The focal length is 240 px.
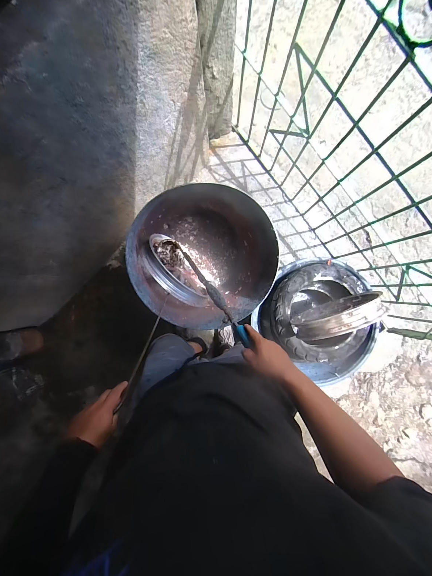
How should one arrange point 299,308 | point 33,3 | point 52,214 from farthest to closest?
point 299,308
point 52,214
point 33,3

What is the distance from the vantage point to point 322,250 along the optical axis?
4.790 ft

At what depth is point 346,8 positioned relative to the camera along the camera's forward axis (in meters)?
1.46

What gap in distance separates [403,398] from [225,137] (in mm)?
2045

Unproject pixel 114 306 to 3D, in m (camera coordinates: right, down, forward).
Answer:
(-0.586, 0.110, 1.391)

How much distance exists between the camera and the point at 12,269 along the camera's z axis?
2.766 ft

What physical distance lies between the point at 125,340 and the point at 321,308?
1.11m

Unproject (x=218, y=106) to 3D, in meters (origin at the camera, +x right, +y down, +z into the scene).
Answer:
(0.009, -0.869, 1.203)

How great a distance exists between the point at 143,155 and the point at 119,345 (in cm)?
99.4

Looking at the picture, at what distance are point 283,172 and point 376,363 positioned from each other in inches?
53.23

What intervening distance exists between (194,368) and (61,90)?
2.259ft

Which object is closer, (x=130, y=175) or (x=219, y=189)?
(x=130, y=175)

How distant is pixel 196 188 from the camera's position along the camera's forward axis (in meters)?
1.14

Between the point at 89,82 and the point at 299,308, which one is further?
the point at 299,308

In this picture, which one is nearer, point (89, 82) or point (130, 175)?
point (89, 82)

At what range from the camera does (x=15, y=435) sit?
1.34m

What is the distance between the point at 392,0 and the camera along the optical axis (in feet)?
1.76

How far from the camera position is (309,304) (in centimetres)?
141.1

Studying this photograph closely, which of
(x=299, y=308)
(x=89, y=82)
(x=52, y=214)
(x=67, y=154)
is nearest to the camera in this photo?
(x=89, y=82)

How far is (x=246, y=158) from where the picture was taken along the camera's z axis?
1478 mm

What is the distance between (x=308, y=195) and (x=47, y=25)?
4.509ft

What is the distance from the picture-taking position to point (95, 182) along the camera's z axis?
863mm

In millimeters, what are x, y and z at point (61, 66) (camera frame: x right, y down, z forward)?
(-320, -458, 523)
